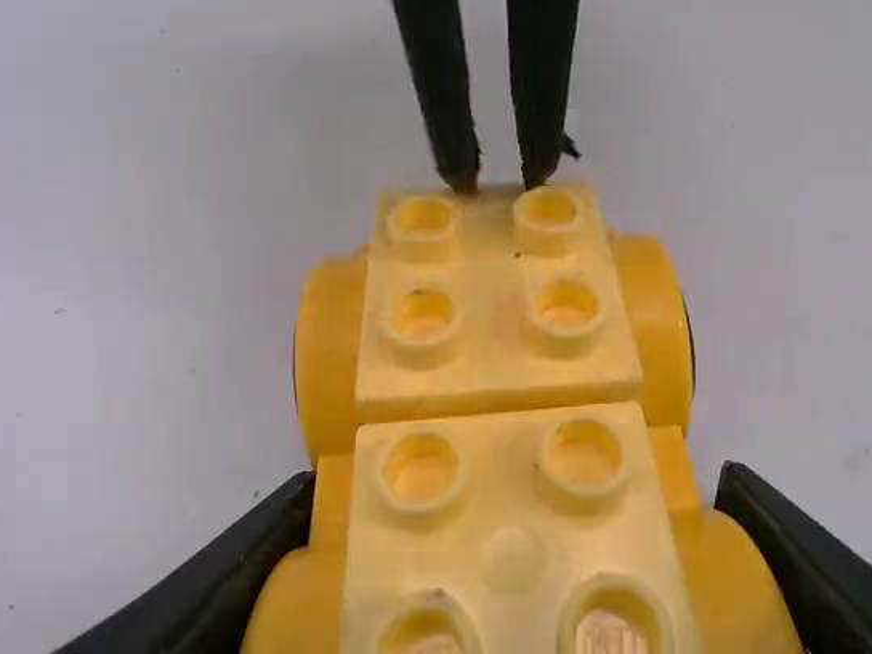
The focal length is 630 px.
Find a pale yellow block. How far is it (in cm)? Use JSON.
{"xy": [505, 526], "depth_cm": 6.3}
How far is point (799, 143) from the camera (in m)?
0.163
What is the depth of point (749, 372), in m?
0.120
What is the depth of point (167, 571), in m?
0.099
